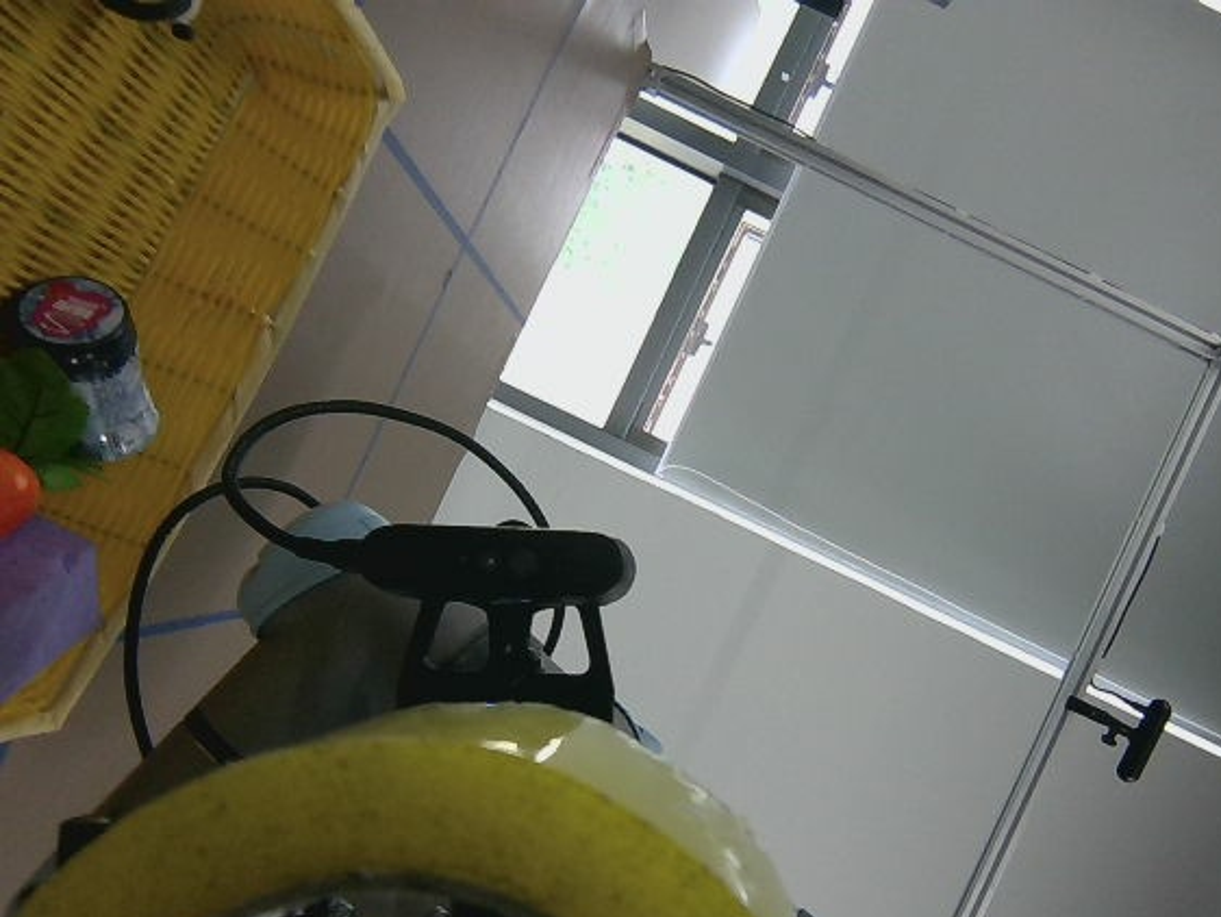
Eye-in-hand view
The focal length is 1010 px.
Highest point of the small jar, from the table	2.1in
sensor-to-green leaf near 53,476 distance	18.5in
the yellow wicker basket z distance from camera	20.7in
